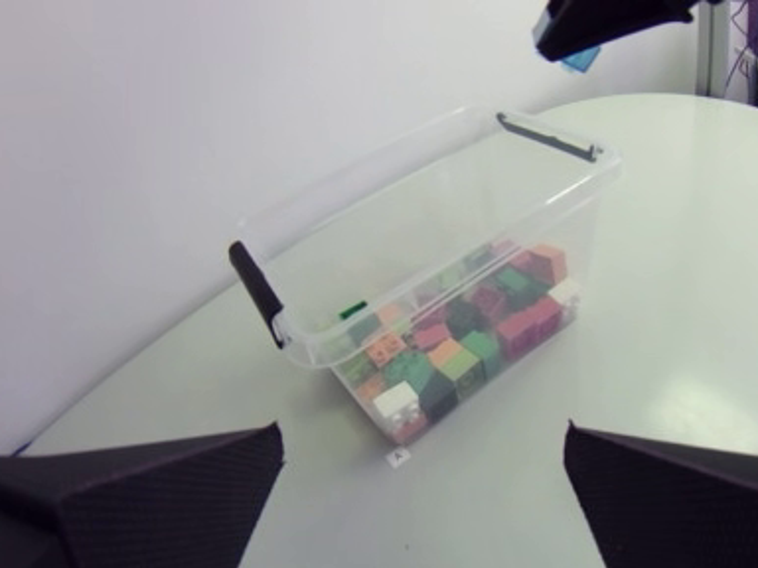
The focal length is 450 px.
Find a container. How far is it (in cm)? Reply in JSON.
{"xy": [464, 267], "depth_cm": 25.9}
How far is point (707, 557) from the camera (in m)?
0.050
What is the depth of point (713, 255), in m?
0.446
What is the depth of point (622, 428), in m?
0.343
